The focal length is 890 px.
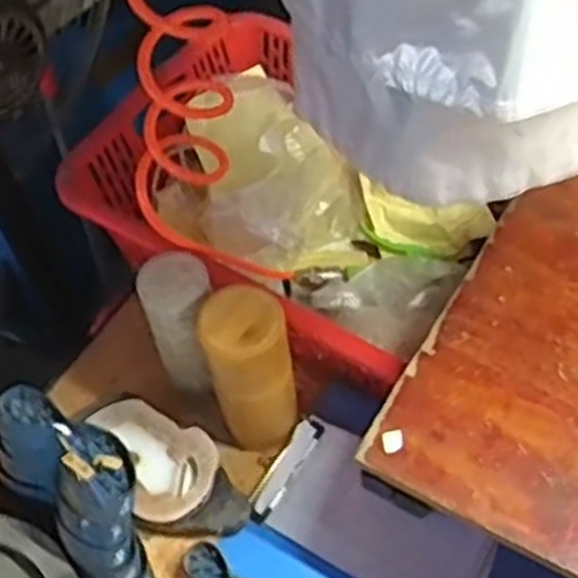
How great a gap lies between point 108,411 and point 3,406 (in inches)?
6.65

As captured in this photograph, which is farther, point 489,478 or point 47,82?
point 47,82

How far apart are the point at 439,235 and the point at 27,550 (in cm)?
55.0

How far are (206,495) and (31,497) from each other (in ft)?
0.521

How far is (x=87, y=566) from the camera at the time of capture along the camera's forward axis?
2.632 ft

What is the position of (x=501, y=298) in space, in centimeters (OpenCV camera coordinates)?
(18.8, 0.8, 77.3)

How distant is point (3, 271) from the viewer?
2011mm

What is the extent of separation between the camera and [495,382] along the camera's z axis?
0.723 meters

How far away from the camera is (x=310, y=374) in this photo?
3.180ft

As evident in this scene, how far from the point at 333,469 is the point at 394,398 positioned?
0.667 ft

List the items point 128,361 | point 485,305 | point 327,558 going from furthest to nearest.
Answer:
point 128,361, point 327,558, point 485,305

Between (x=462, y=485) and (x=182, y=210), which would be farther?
(x=182, y=210)

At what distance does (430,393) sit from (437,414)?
0.021 metres

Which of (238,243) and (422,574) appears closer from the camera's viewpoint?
(422,574)

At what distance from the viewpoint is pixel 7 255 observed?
195.1 cm

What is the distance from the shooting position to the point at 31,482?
817 millimetres

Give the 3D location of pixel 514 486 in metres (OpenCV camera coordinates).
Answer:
(0.172, 0.151, 0.667)

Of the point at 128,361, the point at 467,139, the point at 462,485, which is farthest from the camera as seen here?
the point at 128,361

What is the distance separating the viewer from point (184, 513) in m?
0.849

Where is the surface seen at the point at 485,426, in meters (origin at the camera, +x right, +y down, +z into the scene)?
(0.157, 0.110, 0.699)

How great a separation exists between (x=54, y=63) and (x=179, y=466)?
0.717 meters

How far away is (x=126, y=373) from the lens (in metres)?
1.030

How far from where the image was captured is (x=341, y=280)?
0.964 meters
